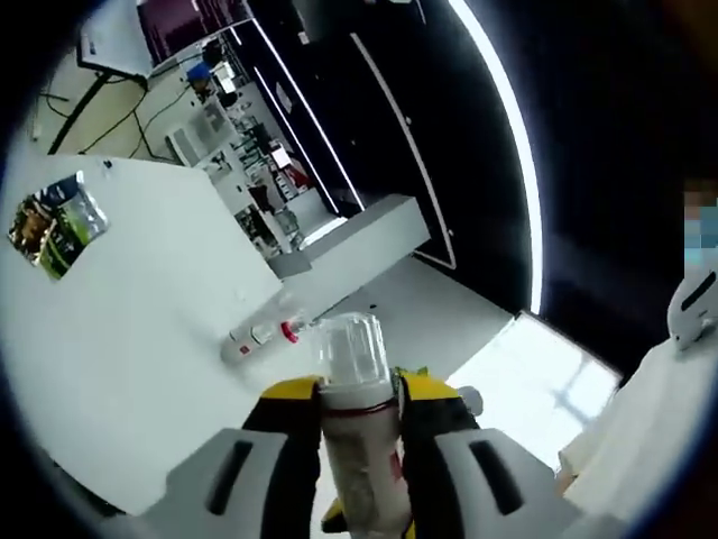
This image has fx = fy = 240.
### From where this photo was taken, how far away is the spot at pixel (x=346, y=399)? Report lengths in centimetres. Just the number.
8

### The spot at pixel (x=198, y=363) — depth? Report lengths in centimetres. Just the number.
27

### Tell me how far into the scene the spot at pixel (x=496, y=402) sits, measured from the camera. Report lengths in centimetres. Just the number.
188

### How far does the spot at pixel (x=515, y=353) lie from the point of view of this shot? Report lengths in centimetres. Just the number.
220

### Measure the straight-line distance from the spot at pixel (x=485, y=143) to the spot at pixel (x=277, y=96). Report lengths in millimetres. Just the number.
4686

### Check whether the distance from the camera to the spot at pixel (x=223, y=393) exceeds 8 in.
Yes.

